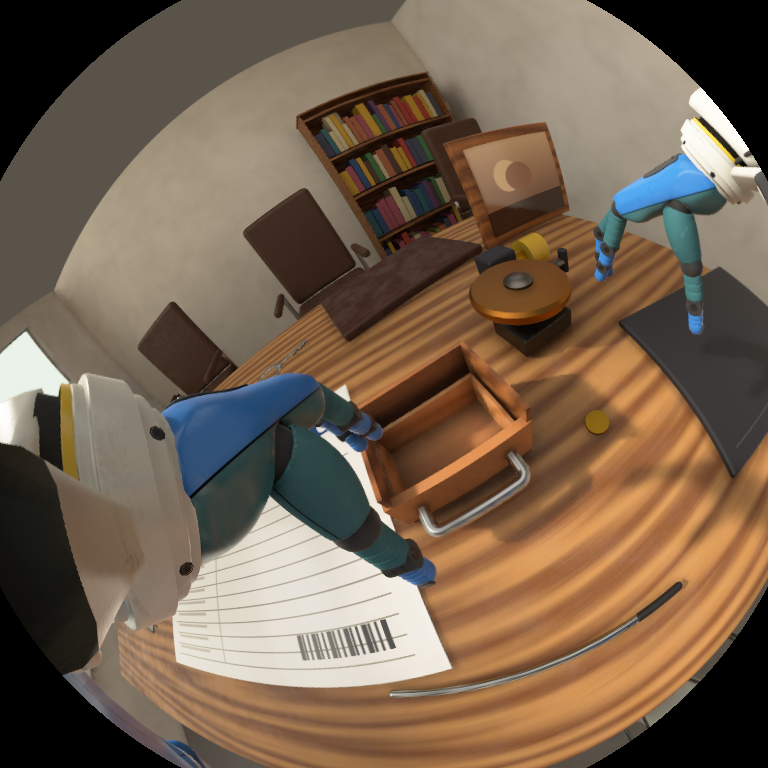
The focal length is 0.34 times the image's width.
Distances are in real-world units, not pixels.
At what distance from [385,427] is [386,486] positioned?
3.54 inches

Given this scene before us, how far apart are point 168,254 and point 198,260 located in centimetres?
38.2

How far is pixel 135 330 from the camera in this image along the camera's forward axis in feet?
6.799

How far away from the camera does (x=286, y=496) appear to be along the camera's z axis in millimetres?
76

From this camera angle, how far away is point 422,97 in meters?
1.328

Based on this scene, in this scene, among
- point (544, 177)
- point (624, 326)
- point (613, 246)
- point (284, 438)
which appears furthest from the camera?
point (544, 177)

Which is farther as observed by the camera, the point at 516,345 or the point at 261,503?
the point at 516,345

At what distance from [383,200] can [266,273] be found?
1.376 m

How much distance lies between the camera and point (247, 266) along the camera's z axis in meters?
2.247

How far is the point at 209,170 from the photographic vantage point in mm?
1502

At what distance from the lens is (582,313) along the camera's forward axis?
38.3cm

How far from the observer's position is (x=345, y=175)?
1.710 m

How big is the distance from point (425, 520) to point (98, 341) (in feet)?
13.459

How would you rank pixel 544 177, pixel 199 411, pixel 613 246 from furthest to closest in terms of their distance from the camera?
1. pixel 544 177
2. pixel 613 246
3. pixel 199 411

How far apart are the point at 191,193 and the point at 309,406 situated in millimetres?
2999

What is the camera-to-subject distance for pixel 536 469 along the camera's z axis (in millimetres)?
282

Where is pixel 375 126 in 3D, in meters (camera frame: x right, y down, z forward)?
(-0.073, -2.210, 1.470)

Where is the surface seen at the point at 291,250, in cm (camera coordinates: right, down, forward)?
(-63.5, -91.6, 156.0)

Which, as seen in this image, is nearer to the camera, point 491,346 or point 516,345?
point 516,345

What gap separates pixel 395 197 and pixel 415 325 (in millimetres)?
2045

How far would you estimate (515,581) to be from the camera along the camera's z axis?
0.208 m

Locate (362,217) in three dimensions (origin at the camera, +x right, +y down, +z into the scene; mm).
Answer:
(-192, -1487, 2008)

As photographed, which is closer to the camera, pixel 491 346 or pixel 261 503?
pixel 261 503
